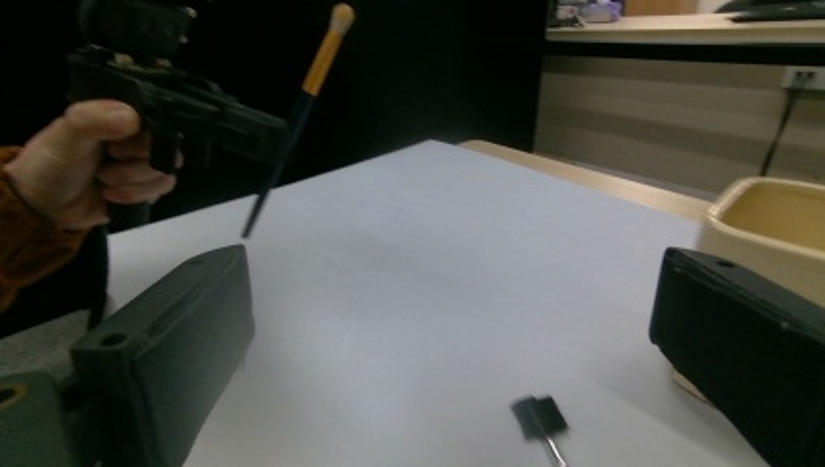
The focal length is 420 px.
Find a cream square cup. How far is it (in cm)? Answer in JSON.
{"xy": [763, 224], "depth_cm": 24.3}
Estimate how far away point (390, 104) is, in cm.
108.5
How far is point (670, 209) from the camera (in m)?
0.48
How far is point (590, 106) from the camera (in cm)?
159.7
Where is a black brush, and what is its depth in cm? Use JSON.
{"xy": [538, 413], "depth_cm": 24.0}
